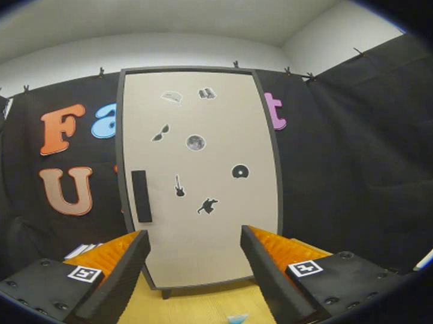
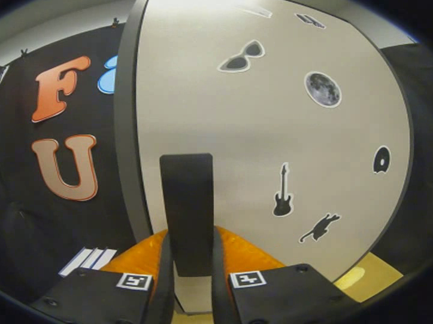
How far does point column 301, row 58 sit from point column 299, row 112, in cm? 6.9
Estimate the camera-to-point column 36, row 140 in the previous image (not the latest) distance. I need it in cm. 71.4
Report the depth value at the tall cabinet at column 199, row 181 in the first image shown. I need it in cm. 45.1
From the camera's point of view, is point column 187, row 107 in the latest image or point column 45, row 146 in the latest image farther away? point column 45, row 146 in the latest image
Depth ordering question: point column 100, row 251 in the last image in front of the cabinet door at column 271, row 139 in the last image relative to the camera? no
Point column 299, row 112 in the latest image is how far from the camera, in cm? 17.3
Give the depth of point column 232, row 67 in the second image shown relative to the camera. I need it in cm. 15.8
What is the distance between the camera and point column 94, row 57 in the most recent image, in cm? 54.5
